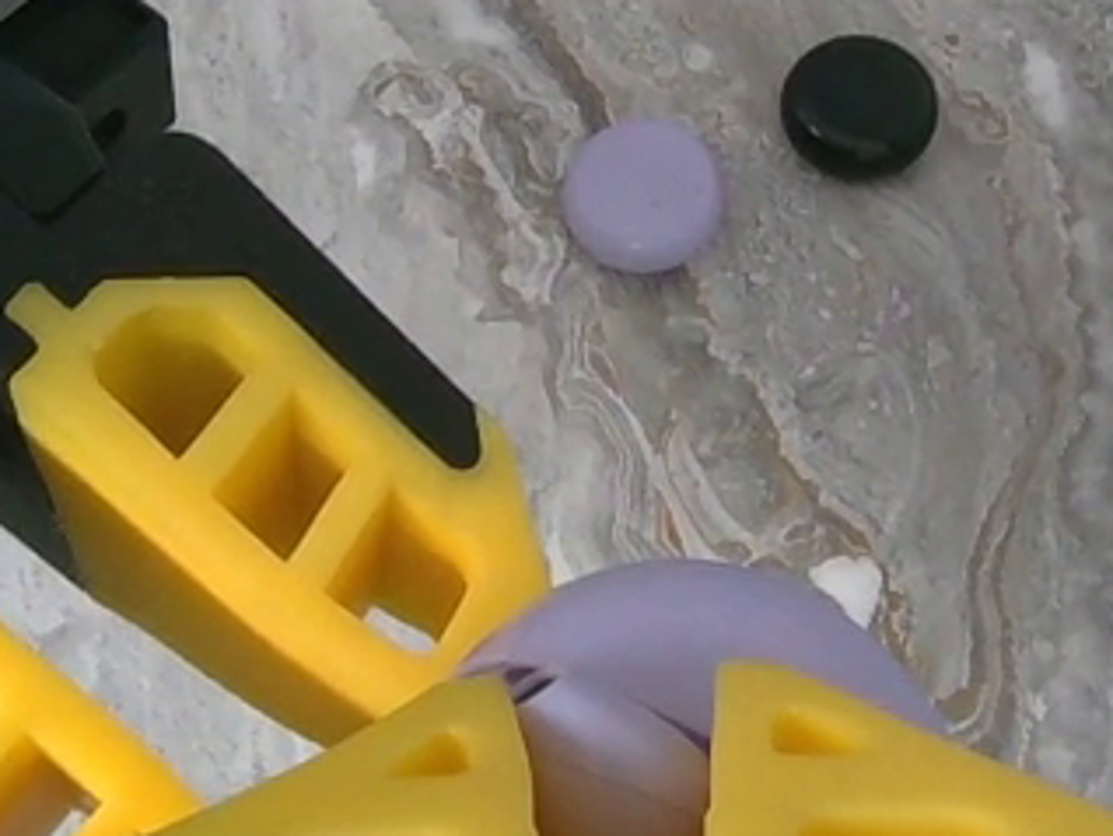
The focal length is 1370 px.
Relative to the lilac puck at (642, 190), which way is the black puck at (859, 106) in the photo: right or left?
right
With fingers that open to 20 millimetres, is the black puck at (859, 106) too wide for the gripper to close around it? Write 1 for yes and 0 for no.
1
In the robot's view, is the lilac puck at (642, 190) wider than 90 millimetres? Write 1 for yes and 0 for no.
0
